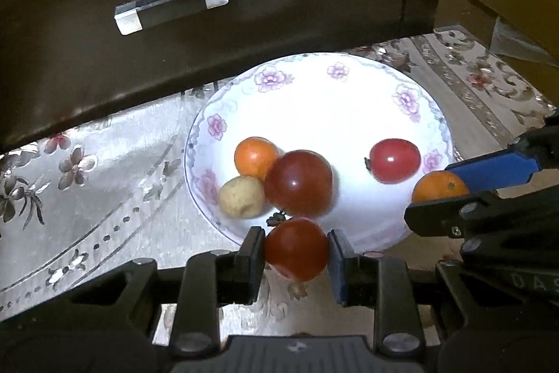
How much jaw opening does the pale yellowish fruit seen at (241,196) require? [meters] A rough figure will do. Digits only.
0.03
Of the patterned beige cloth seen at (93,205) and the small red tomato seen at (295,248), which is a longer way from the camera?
patterned beige cloth
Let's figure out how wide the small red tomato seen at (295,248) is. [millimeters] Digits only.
25
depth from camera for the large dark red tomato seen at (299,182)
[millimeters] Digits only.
196
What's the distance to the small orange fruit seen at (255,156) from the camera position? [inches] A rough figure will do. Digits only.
9
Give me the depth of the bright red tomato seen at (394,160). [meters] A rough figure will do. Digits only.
0.22
